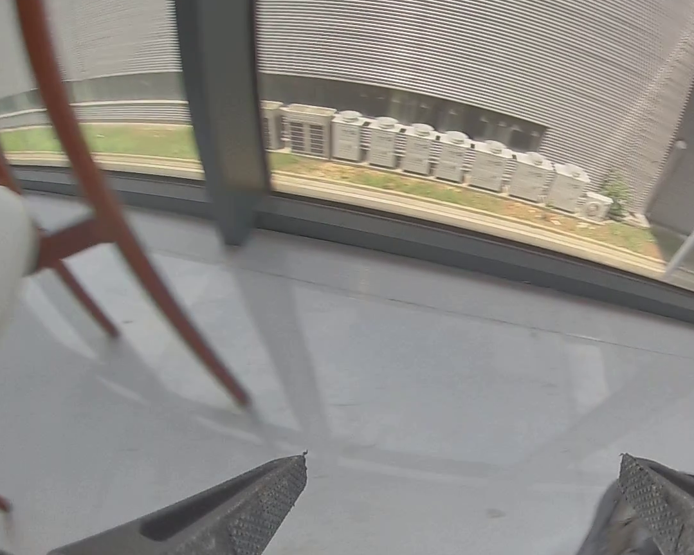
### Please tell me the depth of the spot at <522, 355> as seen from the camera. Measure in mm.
606 mm

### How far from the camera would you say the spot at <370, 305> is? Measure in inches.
27.8 in

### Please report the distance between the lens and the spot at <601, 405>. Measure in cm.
51.0 cm

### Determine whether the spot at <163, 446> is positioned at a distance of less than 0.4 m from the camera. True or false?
false

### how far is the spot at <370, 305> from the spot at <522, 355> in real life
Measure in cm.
33.7 cm

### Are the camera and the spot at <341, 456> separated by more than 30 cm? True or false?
true

